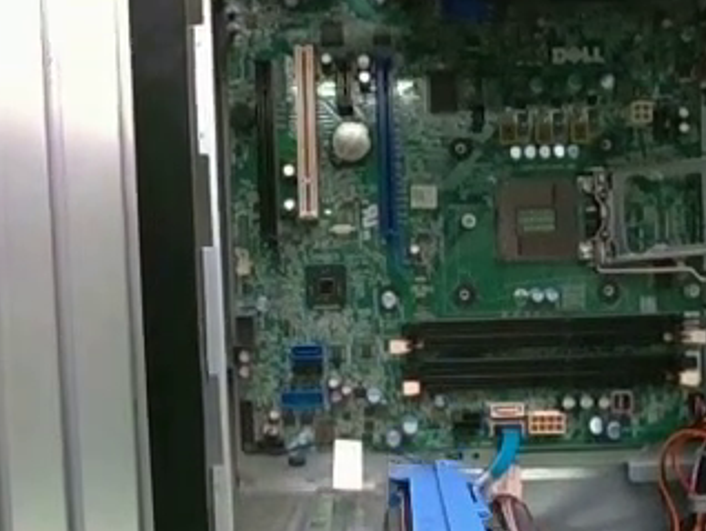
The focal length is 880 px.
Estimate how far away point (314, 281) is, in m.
0.45
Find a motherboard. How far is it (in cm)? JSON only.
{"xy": [478, 203], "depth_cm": 45.3}
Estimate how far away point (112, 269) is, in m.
0.47
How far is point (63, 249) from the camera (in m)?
0.47
